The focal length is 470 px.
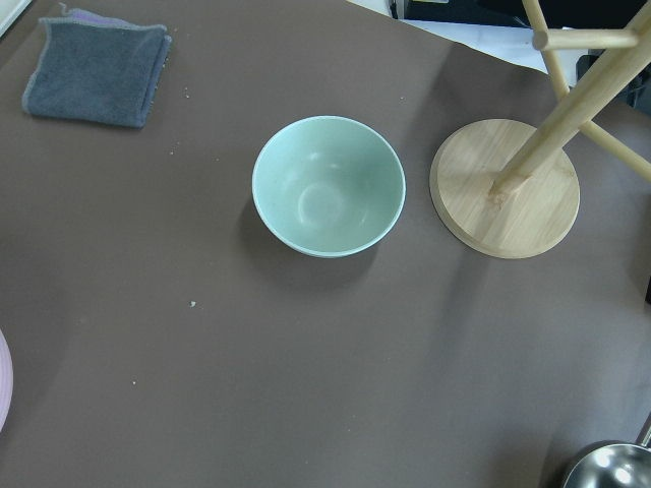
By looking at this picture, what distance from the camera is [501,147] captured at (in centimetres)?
48.0

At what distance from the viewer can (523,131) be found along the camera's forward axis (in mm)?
488

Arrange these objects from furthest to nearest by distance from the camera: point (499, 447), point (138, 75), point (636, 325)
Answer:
1. point (138, 75)
2. point (636, 325)
3. point (499, 447)

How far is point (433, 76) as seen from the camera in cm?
51.7

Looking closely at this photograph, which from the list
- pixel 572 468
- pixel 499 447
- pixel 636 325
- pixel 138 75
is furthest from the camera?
pixel 138 75

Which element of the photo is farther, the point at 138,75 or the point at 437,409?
the point at 138,75

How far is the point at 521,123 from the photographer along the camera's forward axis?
1.609ft

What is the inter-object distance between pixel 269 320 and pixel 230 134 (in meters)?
0.197

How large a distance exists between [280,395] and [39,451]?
20.3 cm

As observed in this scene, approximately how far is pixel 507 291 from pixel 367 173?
17.4 cm

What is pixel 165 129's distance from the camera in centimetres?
48.3

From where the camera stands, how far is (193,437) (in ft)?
1.300

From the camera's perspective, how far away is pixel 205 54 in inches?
20.20

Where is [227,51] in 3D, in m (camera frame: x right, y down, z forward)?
(-0.109, -0.210, 0.515)

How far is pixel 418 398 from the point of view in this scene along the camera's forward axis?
1.359ft

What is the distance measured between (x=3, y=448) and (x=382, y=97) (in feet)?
1.572

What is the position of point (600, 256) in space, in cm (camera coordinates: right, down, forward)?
(26.9, 1.4, 46.2)

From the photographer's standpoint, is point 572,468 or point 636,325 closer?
point 572,468

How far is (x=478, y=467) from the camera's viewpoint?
399 mm

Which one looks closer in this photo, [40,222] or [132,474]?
[132,474]

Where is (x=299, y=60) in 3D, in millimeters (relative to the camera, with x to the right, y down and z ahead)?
(-30, -200, 516)

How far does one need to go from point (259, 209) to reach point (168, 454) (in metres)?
0.218

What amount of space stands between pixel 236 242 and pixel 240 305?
0.061m
